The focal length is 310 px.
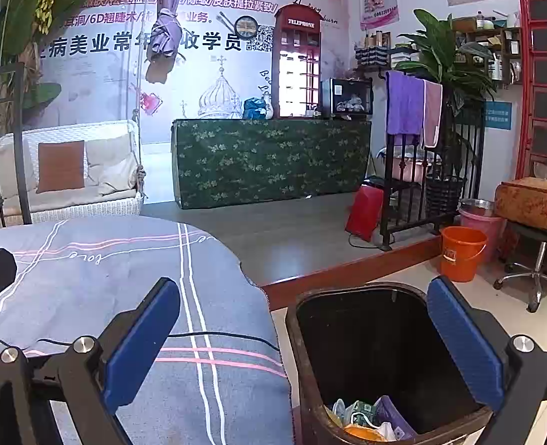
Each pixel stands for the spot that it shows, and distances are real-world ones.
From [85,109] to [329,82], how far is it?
2.391 meters

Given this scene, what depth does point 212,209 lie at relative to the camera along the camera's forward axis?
254.5 centimetres

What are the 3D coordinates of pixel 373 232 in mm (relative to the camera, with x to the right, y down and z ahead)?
(622, 68, 1854)

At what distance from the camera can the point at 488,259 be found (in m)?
1.688

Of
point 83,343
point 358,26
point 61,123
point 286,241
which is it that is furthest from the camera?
point 358,26

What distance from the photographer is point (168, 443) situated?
0.541 feet

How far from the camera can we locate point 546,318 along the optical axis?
3.368 feet

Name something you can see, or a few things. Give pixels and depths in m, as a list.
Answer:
- brown wood-grain trash bin (384, 395): 0.485 m

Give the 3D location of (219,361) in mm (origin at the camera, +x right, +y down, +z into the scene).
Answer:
(-51, 125, 256)

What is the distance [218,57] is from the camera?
2.635 meters

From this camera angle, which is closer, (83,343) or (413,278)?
(83,343)

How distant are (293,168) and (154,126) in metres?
1.365

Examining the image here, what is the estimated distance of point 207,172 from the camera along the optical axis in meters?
2.504

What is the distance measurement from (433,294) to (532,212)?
1.544 meters

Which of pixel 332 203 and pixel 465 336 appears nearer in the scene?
pixel 465 336

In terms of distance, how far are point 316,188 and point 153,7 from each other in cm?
239.5

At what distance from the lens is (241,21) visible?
2588 mm

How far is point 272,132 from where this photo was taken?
8.595 ft
